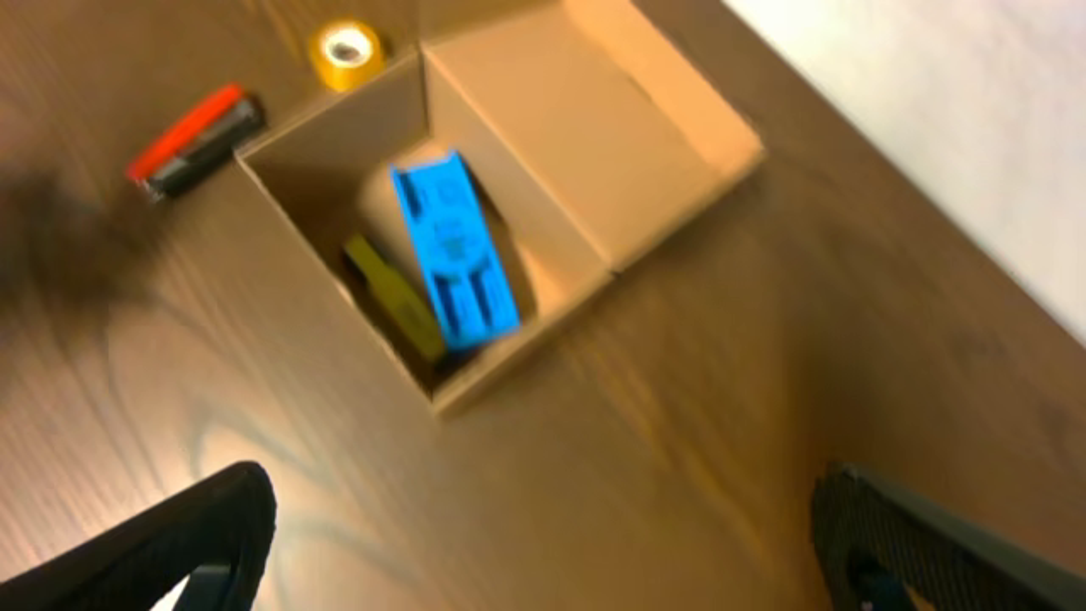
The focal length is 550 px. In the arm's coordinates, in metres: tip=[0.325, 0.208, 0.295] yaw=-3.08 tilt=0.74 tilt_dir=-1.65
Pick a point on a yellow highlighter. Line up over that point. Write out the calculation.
Yellow highlighter: pixel (394, 294)
Where the gripper would land: (484, 480)
Gap right in the image ~ -0.068 m
Gap up in the image ~ 0.126 m
Image right, in the arm's axes = (cos(yaw), sin(yaw)) = (cos(-3.08), sin(-3.08)) = (-0.998, -0.062)
Image up, in the arm's axes = (-sin(yaw), cos(yaw)) = (0.062, -0.998)
Move = gap right * image right + gap up * image up = -0.068 * (-0.998, -0.062) + 0.126 * (0.062, -0.998) = (0.076, -0.122) m
Target = tip + move = (0.325, 0.208) + (0.076, -0.122) = (0.401, 0.086) m
Distance to move = sqrt(0.076**2 + (-0.122)**2) = 0.144 m
Lined up to begin with (within 0.02 m)? 0.144 >= 0.02, so no
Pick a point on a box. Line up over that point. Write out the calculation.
Box: pixel (604, 145)
Where the gripper would land: (484, 480)
Gap right in the image ~ 0.070 m
Gap up in the image ~ 0.215 m
Image right, in the arm's axes = (cos(yaw), sin(yaw)) = (cos(-3.08), sin(-3.08)) = (-0.998, -0.062)
Image up, in the arm's axes = (-sin(yaw), cos(yaw)) = (0.062, -0.998)
Move = gap right * image right + gap up * image up = 0.070 * (-0.998, -0.062) + 0.215 * (0.062, -0.998) = (-0.057, -0.219) m
Target = tip + move = (0.325, 0.208) + (-0.057, -0.219) = (0.268, -0.011) m
Distance to move = sqrt((-0.057)**2 + (-0.219)**2) = 0.226 m
Lined up to begin with (within 0.02 m)? 0.226 >= 0.02, so no
